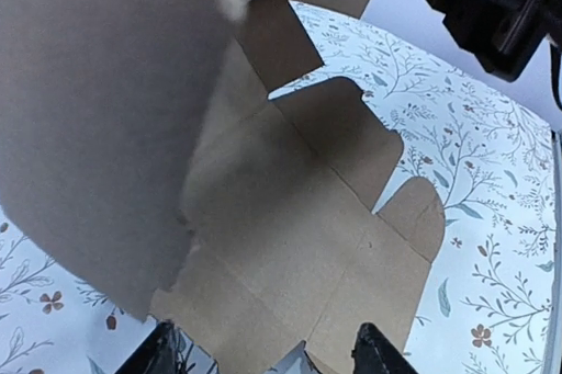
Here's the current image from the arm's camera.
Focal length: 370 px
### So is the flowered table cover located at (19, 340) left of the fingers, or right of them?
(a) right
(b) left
b

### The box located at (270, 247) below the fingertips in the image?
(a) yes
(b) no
b

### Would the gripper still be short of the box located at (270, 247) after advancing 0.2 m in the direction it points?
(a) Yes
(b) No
b

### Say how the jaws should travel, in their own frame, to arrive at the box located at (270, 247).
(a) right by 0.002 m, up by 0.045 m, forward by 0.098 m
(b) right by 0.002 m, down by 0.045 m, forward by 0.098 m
b

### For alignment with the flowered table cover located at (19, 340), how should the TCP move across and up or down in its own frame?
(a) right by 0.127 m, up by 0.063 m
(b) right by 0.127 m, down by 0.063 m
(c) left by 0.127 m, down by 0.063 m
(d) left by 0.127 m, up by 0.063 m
c

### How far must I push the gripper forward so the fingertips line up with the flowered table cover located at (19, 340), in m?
0.030 m.

